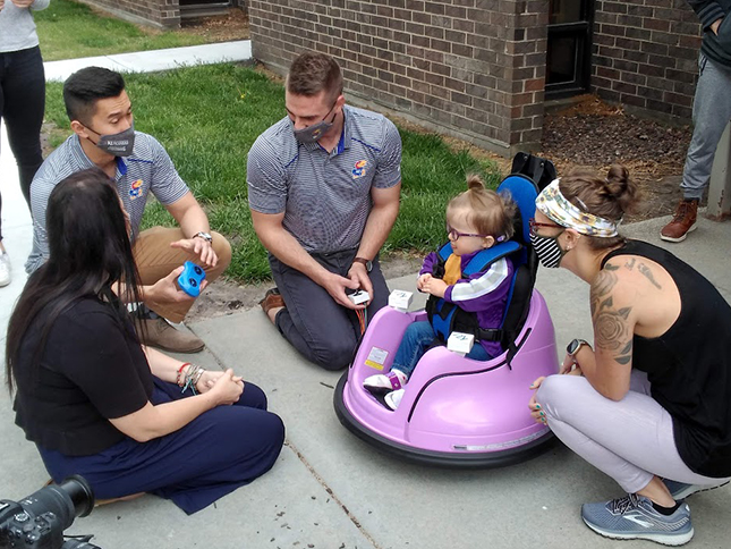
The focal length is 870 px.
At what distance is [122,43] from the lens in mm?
12185

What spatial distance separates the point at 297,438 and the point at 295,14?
7.08 meters

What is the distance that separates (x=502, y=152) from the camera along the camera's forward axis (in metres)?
6.91

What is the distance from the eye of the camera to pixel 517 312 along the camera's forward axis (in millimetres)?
3299

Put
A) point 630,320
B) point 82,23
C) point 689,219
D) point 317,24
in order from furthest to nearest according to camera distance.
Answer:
1. point 82,23
2. point 317,24
3. point 689,219
4. point 630,320

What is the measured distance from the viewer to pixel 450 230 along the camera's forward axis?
3.39 m

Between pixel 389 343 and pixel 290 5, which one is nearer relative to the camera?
pixel 389 343

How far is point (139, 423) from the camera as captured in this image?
9.06 ft

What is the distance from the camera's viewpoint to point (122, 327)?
2677mm

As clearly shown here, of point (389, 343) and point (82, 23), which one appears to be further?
point (82, 23)

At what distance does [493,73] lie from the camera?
22.3 ft

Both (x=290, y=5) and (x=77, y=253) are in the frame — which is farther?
(x=290, y=5)

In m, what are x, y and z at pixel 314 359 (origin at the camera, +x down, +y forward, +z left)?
(0.38, 3.95, 0.23)

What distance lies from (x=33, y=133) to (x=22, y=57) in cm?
44

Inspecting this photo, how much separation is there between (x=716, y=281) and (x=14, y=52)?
13.1ft

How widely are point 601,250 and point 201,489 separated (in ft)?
5.27

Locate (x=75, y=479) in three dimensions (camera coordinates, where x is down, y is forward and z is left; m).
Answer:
(0.51, 2.15, 0.72)

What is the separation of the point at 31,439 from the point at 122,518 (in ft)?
1.36

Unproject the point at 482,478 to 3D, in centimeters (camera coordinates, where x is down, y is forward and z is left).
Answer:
(74, 315, -42)

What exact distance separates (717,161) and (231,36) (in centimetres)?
894

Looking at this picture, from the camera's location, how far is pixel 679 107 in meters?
7.50

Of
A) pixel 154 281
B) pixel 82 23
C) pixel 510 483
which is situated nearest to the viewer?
pixel 510 483

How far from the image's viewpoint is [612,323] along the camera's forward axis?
2561 mm
